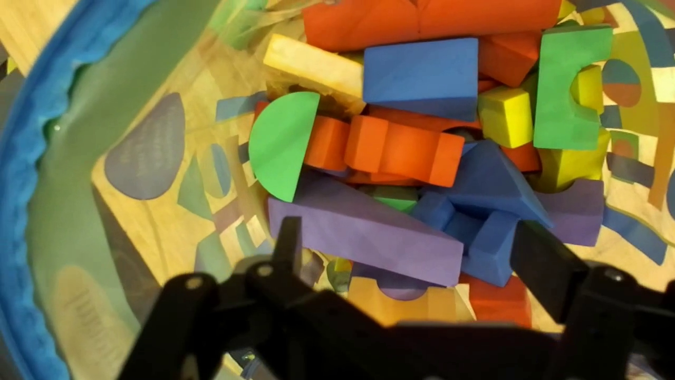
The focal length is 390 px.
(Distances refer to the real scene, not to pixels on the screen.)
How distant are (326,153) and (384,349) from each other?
0.688 feet

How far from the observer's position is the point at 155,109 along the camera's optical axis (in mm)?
194

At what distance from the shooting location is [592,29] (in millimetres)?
231

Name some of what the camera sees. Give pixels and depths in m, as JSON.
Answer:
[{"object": "tan notched block", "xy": [401, 306], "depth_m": 0.300}, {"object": "green half-round", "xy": [282, 145], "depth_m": 0.272}, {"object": "long purple block", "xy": [369, 238], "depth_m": 0.285}, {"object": "orange notched block", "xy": [406, 150], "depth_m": 0.278}, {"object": "notched blue block", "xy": [493, 245], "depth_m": 0.256}, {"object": "blue triangular block", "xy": [490, 181], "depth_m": 0.271}]

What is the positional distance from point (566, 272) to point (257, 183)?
237 mm

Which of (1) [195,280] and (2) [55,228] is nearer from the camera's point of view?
(1) [195,280]

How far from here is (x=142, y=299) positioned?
7.67 inches

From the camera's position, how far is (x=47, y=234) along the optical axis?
146mm

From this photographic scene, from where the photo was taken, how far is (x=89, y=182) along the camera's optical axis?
16.7 centimetres

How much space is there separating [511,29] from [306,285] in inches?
8.39

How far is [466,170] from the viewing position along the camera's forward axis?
29.6 cm

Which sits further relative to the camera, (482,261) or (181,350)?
(482,261)

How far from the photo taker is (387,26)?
24.3cm

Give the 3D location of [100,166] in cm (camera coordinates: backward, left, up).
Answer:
(-17.1, 10.5, 1.0)

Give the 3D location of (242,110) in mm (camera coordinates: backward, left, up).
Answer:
(-285, 70, 59)

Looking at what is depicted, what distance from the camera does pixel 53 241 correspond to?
150 millimetres

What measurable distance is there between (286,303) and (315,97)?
0.20m

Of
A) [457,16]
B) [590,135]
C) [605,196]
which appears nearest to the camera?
[457,16]
